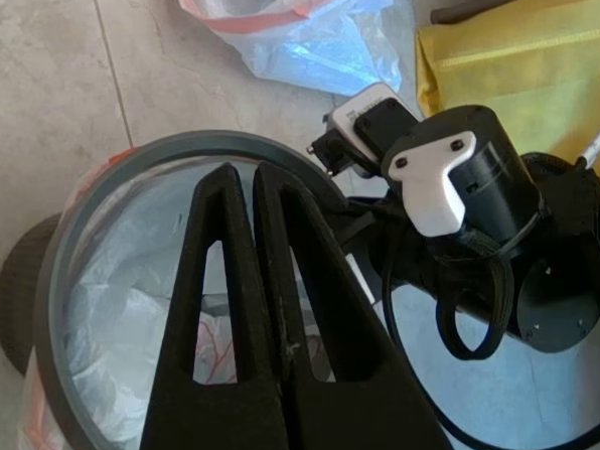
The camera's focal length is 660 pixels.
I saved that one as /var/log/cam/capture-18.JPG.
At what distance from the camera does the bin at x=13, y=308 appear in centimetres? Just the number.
58.7
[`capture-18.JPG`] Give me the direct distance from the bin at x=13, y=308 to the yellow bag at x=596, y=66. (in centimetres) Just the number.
71.5
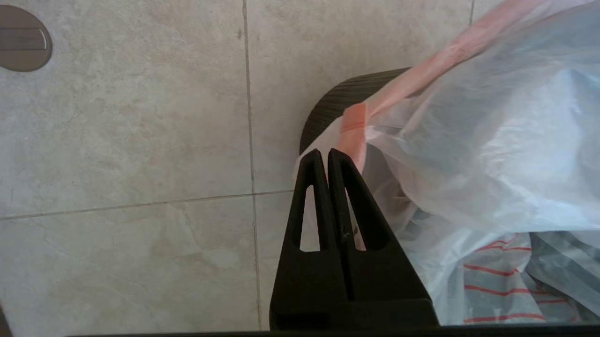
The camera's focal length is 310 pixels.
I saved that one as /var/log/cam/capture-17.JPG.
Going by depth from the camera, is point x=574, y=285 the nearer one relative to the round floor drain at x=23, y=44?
Yes.
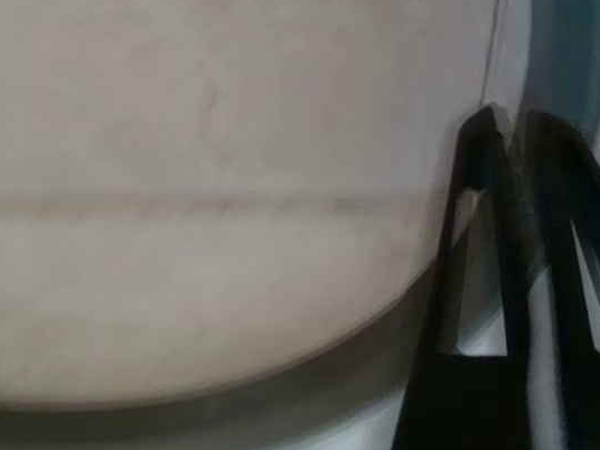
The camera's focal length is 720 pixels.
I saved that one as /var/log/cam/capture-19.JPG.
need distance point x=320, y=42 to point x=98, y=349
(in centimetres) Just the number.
9.9
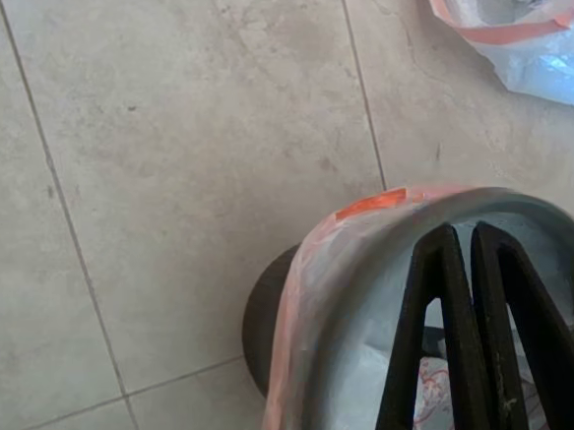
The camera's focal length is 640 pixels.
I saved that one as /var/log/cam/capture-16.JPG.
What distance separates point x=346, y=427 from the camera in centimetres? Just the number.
36.4
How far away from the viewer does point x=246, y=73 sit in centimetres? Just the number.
66.2
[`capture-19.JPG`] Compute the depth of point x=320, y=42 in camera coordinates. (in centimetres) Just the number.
13.6
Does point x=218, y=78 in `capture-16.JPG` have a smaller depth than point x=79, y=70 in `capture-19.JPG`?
No.
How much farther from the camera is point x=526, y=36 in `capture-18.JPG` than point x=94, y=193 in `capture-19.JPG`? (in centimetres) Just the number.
69.3
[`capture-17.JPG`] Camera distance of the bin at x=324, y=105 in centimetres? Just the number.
38.9
